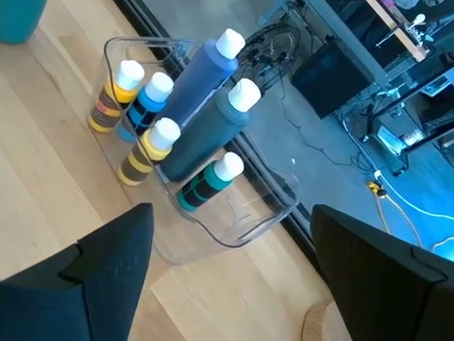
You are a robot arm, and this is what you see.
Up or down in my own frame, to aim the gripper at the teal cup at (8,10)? Shift up.
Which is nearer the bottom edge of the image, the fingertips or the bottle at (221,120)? The fingertips are closer to the bottom edge than the bottle at (221,120).
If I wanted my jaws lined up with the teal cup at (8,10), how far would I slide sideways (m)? Close to 0.228 meters left.
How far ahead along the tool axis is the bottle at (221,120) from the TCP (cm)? 23.1 centimeters in the pointing direction.
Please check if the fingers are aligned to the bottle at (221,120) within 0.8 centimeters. No.
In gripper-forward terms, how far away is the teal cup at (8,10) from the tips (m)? 0.283 meters from the fingertips.
